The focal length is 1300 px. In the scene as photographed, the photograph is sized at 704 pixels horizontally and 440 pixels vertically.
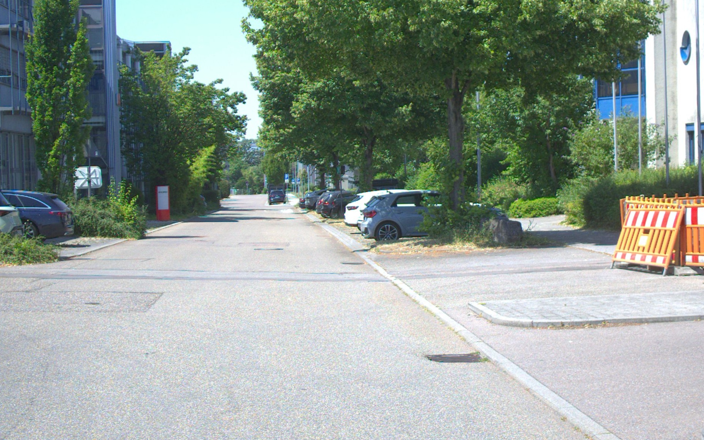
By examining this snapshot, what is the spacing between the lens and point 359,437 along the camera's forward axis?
8.25 m

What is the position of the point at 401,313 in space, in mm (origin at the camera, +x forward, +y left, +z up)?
(16670, -638, -1191)

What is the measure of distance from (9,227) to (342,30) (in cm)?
852

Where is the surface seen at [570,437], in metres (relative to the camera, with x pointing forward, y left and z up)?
(8.28, -1.39, -1.37)

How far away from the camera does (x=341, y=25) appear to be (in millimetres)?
29002

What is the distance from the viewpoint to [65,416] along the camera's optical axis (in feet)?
29.1

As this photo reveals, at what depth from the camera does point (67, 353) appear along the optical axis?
1232 centimetres

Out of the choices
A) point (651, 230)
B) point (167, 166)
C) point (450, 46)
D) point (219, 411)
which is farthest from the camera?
point (167, 166)

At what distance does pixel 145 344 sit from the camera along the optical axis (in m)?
13.2

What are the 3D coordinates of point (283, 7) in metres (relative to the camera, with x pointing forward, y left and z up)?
(30.75, 1.63, 5.01)

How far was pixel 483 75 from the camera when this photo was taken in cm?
2908

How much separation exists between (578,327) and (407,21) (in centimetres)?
1580

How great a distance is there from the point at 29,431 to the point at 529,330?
678 cm

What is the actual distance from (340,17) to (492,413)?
818 inches

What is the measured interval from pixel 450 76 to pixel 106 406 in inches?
875

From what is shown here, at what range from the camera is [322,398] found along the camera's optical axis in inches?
392

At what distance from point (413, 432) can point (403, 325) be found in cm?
668

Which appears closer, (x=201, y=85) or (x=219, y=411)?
(x=219, y=411)

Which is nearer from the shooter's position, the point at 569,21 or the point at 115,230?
the point at 569,21

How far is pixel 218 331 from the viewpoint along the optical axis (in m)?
14.4

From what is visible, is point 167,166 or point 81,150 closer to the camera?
point 81,150

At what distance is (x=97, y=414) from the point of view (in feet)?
29.7

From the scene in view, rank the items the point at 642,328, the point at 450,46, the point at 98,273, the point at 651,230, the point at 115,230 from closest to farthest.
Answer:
the point at 642,328, the point at 651,230, the point at 98,273, the point at 450,46, the point at 115,230
